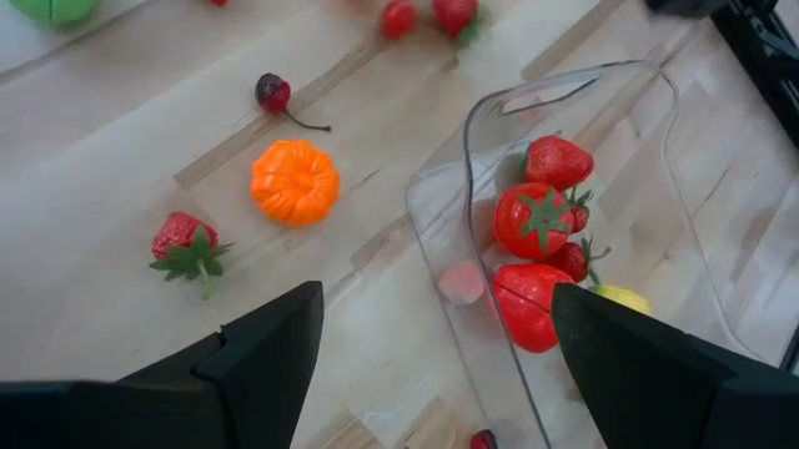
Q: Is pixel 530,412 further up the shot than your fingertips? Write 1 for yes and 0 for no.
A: 0
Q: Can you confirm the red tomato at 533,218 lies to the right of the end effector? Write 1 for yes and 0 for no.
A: 1
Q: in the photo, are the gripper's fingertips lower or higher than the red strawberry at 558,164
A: lower
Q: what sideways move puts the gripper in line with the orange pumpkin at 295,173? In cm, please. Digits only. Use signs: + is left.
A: 7.2
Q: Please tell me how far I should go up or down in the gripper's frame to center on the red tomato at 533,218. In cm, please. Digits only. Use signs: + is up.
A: -3.1
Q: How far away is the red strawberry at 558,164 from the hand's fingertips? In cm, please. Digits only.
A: 22.5
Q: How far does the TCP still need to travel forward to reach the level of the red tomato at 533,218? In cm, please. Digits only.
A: 16.2
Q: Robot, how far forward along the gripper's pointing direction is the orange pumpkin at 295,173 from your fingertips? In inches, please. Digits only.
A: 5.1
